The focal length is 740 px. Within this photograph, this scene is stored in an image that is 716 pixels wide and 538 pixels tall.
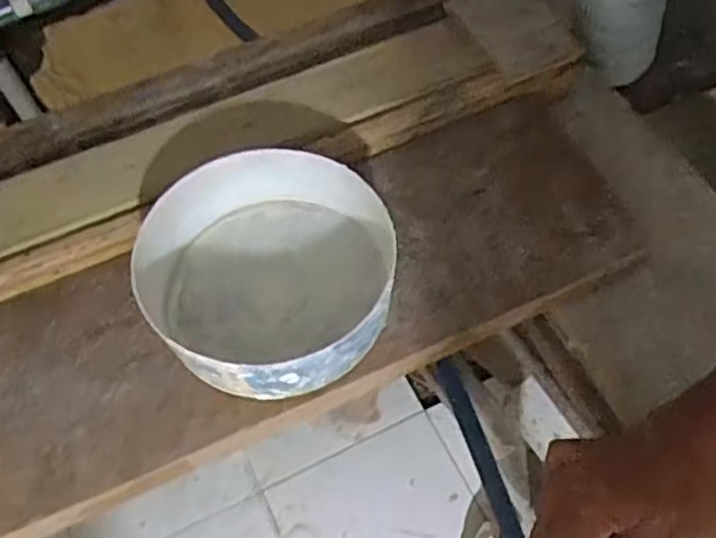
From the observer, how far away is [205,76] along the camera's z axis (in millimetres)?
637

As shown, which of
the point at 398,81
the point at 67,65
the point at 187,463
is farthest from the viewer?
the point at 67,65

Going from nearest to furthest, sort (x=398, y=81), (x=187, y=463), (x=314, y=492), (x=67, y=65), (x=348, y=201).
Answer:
1. (x=187, y=463)
2. (x=348, y=201)
3. (x=398, y=81)
4. (x=67, y=65)
5. (x=314, y=492)

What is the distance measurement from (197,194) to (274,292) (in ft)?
0.315

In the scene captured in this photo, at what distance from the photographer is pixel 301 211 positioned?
0.595 m

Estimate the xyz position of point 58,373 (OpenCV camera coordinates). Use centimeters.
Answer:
(-21.4, 7.5, 53.2)

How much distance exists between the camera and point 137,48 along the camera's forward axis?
3.366 feet

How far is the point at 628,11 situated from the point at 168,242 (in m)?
0.463

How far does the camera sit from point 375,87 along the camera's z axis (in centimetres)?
61.9

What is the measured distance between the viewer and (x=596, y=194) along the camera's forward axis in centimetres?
60.1

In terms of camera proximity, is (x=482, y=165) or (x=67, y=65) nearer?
(x=482, y=165)

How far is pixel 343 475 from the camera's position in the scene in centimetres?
164.8

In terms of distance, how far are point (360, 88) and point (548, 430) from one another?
1179 mm

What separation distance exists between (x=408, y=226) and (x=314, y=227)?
7.5 cm

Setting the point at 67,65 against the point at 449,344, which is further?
the point at 67,65

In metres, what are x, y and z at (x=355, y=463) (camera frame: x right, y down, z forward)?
(-0.006, 0.436, 1.666)

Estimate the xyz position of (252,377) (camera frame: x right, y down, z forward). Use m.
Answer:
(-0.068, 0.070, 0.481)

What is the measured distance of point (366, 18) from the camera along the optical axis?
0.667 metres

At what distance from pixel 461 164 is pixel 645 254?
6.36 inches

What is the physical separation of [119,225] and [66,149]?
4.18 inches

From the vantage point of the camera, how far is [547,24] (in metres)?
0.652

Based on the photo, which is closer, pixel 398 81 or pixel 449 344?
pixel 449 344

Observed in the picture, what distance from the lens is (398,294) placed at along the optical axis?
55.5 centimetres
